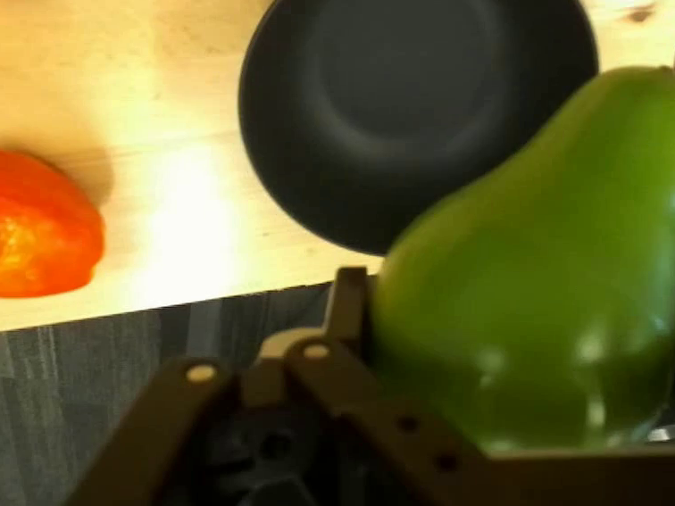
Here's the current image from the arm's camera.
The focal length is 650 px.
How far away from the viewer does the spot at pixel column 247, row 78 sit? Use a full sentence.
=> The camera depth at the spot at pixel column 247, row 78 is 30.5 cm.
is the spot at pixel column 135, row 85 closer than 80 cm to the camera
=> yes
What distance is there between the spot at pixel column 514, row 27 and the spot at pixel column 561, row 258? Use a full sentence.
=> Measured in 3D, the distance from the spot at pixel column 514, row 27 to the spot at pixel column 561, row 258 is 25.1 cm.
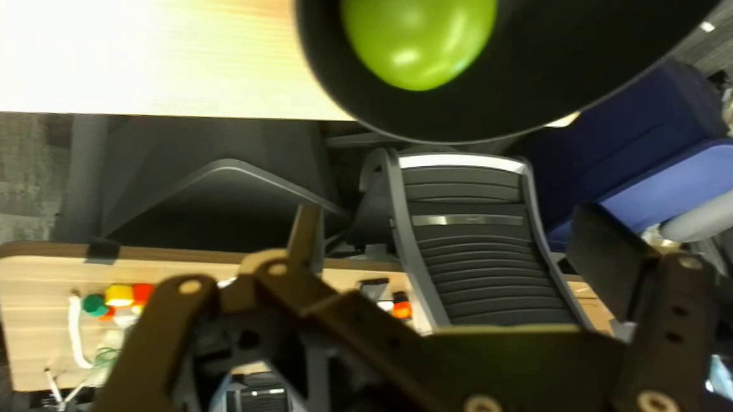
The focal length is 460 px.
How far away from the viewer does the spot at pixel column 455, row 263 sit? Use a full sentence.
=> The camera depth at the spot at pixel column 455, row 263 is 111.2 cm.
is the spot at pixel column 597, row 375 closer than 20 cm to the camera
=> yes
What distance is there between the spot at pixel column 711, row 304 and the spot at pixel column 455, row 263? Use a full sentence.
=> Measured in 3D, the distance from the spot at pixel column 711, row 304 to the spot at pixel column 455, row 263 is 103.9 cm.
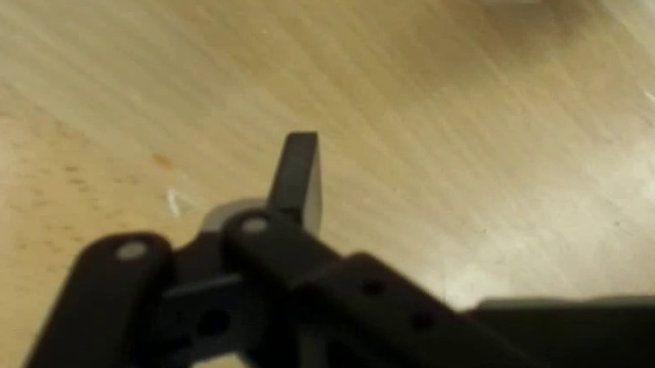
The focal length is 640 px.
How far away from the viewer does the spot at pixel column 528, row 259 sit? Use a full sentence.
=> The camera depth at the spot at pixel column 528, row 259 is 20.8 cm.
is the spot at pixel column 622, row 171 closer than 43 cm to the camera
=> yes
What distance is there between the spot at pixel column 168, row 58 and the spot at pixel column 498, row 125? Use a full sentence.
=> Measured in 3D, the distance from the spot at pixel column 168, row 58 to the spot at pixel column 498, row 125 is 10.0 cm.
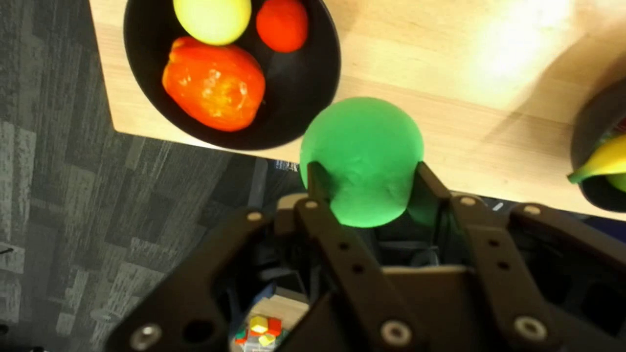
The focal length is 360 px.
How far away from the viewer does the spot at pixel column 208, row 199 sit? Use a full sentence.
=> The camera depth at the spot at pixel column 208, row 199 is 173.8 cm.
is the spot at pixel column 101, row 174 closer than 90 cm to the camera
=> no
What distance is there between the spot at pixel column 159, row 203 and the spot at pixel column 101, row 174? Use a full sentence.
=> Measured in 3D, the distance from the spot at pixel column 159, row 203 to the spot at pixel column 101, row 174 is 28.1 cm.
